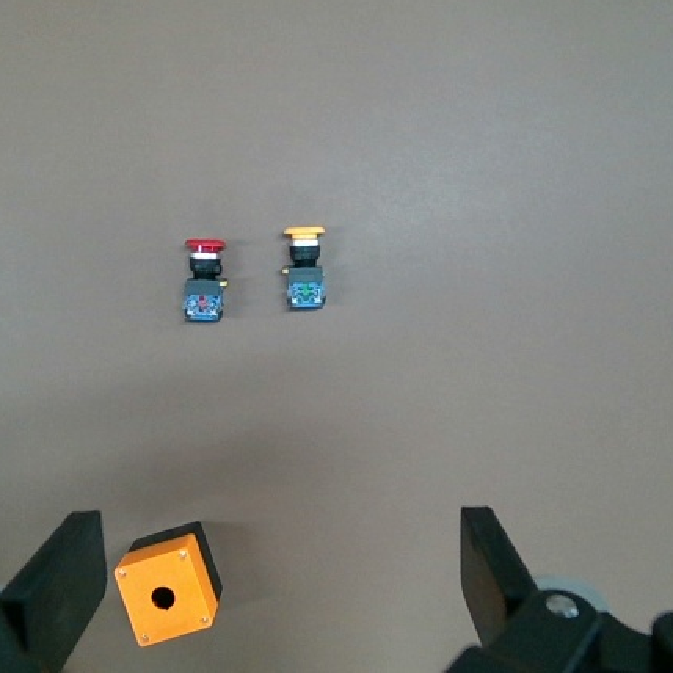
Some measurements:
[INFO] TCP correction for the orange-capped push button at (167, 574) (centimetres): left: 12.7, down: 23.5
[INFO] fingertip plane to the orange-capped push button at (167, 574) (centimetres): 36.2
